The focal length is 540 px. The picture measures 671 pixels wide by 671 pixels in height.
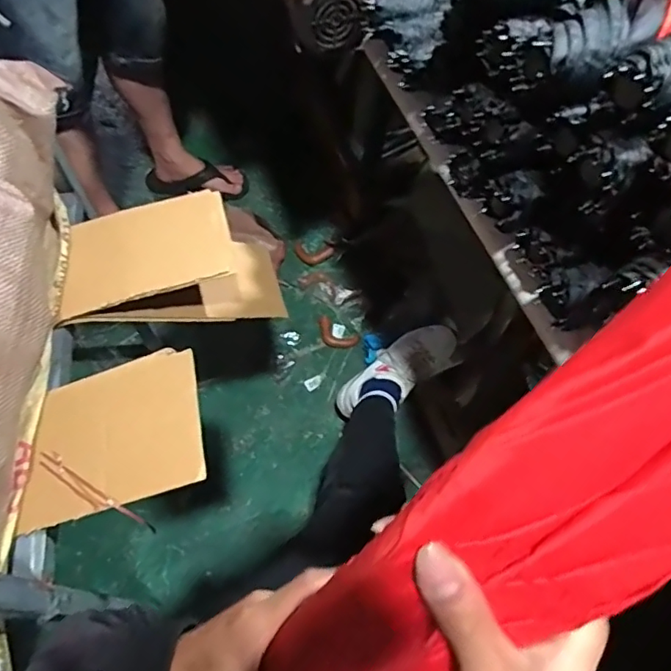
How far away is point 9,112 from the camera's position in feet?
2.00

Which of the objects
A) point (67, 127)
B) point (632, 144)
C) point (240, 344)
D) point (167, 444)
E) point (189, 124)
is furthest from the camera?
point (189, 124)

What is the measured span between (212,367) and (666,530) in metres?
1.14

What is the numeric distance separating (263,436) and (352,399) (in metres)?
0.23

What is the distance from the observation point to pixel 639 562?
20.5cm

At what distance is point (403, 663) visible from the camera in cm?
26.9

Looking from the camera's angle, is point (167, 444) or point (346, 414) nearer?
point (167, 444)

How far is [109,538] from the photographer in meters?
1.04

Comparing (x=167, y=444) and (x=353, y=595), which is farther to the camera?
(x=167, y=444)

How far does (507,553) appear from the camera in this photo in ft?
0.74

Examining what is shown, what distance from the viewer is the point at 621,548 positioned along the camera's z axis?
0.20 metres

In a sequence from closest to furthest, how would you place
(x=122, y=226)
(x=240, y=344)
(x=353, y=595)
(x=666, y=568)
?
(x=666, y=568)
(x=353, y=595)
(x=122, y=226)
(x=240, y=344)

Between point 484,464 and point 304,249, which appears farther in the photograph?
point 304,249

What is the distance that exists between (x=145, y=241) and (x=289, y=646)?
569mm

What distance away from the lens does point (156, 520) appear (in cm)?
105.3

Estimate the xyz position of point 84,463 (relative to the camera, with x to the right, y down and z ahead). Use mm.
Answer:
(-271, 139, 587)

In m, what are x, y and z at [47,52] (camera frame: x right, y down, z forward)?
(-0.465, -0.456, 0.874)

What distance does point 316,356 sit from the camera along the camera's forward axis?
4.102 feet

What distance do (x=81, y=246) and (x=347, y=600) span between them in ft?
1.99

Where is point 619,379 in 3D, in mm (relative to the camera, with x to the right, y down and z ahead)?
(95, 15, 182)

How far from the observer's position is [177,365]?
23.75 inches

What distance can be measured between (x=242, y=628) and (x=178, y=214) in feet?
1.85

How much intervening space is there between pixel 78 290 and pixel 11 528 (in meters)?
0.29
